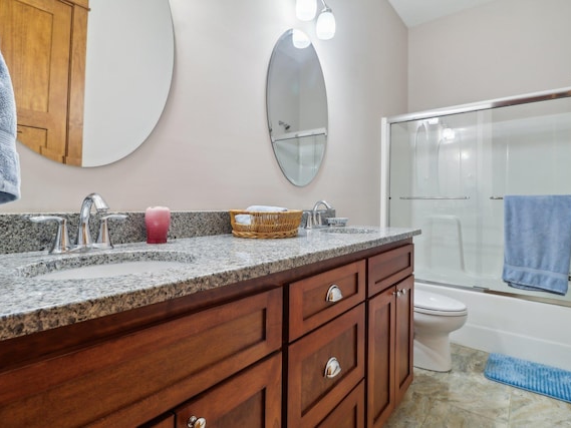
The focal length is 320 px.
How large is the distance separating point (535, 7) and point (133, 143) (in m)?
3.13

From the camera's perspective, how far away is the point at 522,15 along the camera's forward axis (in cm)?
248

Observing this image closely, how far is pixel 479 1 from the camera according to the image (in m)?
2.62

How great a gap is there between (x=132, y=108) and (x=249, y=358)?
2.72 feet

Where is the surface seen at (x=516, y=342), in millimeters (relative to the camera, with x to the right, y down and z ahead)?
(1466, 815, 1993)

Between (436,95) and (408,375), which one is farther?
(436,95)

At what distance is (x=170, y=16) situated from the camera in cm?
106

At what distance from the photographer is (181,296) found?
479 millimetres

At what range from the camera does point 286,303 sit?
0.70 meters

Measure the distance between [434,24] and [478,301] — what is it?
2447 mm

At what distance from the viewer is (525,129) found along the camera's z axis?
2.38 m

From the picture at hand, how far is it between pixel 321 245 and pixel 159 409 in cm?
57

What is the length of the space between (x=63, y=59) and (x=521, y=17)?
318cm

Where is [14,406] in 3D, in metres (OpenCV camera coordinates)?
(-0.28, 0.20, 0.33)

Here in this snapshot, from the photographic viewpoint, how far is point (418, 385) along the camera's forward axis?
5.50ft

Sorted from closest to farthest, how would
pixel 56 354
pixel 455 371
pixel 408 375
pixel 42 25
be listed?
pixel 56 354, pixel 42 25, pixel 408 375, pixel 455 371

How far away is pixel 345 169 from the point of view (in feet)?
6.93

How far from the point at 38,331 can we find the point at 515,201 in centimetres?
250

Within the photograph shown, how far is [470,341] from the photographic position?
7.04ft

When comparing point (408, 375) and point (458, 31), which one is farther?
point (458, 31)

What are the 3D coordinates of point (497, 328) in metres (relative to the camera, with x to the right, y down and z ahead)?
(1.40, 0.75, 2.07)

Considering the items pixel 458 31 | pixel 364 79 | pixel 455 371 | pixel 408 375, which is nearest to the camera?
pixel 408 375

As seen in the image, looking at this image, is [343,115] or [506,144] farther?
[506,144]
